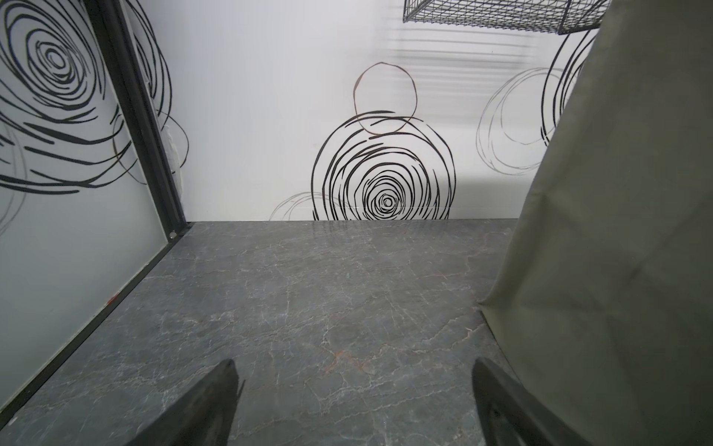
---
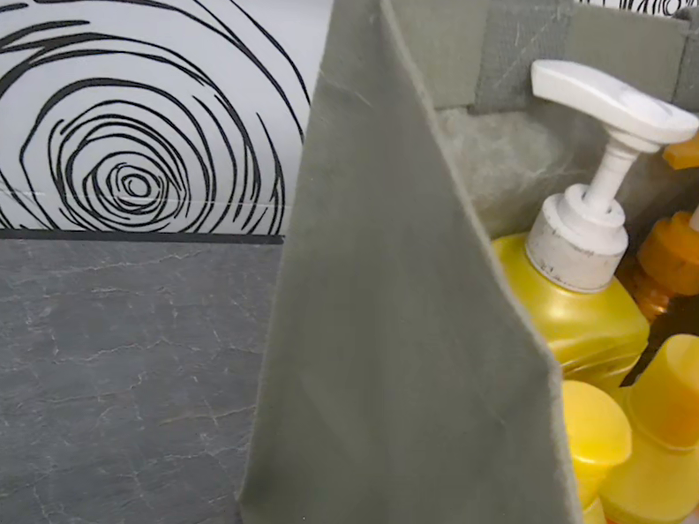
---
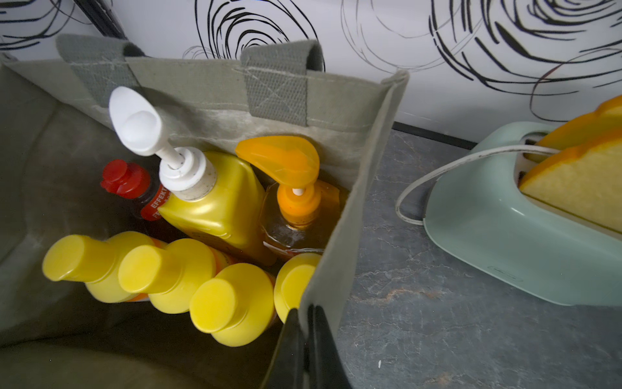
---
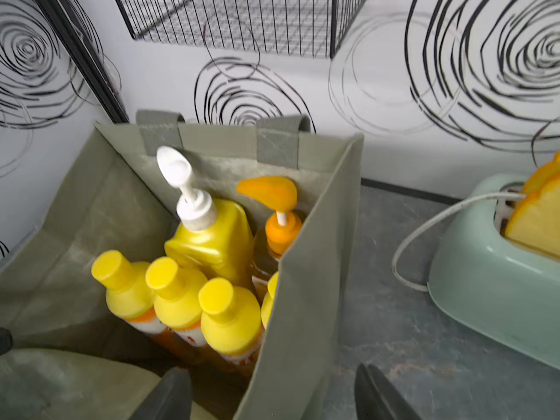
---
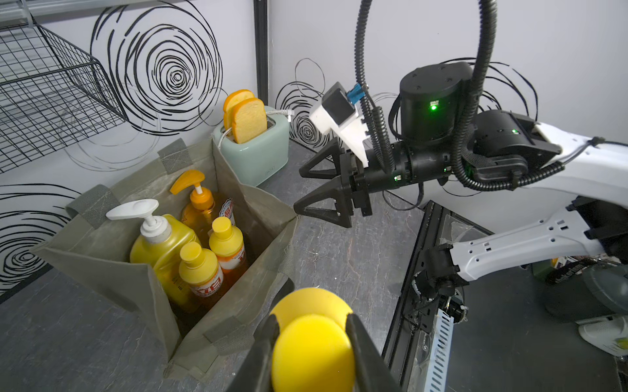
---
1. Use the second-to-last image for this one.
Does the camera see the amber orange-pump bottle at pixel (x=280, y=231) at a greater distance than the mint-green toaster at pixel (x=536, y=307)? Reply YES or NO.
NO.
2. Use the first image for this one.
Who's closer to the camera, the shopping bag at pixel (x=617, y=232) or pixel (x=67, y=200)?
The shopping bag at pixel (x=617, y=232).
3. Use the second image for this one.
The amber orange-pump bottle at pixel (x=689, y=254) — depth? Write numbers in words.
Twenty-five centimetres.
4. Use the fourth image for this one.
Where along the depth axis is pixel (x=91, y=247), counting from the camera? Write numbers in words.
Twenty-six centimetres.
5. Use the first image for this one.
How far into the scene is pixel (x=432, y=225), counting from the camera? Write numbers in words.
Fifty centimetres.
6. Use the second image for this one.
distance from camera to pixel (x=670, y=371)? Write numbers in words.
Seventeen centimetres.
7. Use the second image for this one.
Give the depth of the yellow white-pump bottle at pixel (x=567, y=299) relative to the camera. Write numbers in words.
Twenty-one centimetres.
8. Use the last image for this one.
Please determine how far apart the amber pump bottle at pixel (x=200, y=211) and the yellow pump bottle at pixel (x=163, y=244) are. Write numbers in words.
Eight centimetres.
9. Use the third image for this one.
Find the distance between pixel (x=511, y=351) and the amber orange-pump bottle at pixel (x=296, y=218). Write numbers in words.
Thirty-seven centimetres.
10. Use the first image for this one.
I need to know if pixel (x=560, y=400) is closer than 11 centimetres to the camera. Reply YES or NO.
NO.
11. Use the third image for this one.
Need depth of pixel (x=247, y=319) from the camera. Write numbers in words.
Fifteen centimetres.
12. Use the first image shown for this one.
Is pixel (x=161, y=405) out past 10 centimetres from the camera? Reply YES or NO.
YES.
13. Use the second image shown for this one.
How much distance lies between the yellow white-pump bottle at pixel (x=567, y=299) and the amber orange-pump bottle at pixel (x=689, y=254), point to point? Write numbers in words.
Nine centimetres.
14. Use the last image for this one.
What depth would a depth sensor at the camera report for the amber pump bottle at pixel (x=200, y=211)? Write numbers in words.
Thirty-nine centimetres.
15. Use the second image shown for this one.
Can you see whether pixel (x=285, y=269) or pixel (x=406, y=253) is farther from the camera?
Pixel (x=285, y=269).
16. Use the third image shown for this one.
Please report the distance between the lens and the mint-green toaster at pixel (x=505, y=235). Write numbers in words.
Twenty-four centimetres.
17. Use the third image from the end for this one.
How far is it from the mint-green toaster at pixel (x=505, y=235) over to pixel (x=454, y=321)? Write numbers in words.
Fifteen centimetres.
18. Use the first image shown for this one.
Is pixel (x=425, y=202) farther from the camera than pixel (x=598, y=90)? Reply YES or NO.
YES.
